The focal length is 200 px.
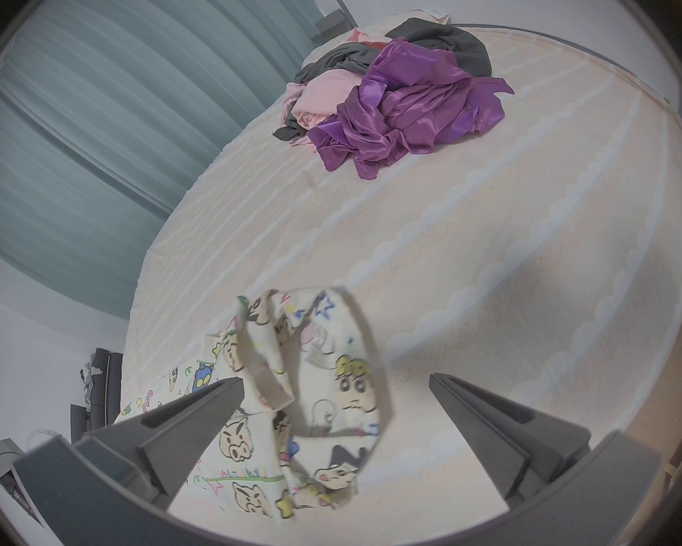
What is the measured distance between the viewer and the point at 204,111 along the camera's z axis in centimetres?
88.6

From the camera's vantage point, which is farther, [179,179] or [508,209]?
[179,179]

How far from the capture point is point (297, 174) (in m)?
0.32

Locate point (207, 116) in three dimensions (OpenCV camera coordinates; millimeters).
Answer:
(-823, -993, 915)

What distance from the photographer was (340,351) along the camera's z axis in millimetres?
163

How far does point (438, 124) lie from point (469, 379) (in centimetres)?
23.6

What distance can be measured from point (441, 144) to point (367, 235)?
145 millimetres

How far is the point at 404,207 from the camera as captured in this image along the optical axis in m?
0.19

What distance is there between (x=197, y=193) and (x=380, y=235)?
0.92m

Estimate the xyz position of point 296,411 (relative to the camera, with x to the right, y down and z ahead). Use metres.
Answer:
(-0.040, 0.125, 0.157)

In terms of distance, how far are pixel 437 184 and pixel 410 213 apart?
0.145 feet

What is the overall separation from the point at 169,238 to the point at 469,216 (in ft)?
3.40

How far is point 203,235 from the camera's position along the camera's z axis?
44.8cm

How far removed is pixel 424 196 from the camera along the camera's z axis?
18.5 cm

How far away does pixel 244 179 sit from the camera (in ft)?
1.51

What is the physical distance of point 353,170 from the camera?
0.25 m

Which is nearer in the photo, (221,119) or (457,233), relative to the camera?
(457,233)

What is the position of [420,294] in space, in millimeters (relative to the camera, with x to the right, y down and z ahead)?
(62, 16, 152)

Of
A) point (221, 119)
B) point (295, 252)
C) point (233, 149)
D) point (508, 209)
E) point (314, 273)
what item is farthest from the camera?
point (221, 119)

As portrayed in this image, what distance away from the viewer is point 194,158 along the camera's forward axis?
105.2 centimetres

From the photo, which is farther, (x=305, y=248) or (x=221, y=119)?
(x=221, y=119)

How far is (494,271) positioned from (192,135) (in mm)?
1604

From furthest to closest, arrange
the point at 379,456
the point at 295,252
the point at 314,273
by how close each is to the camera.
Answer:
the point at 295,252 > the point at 314,273 > the point at 379,456
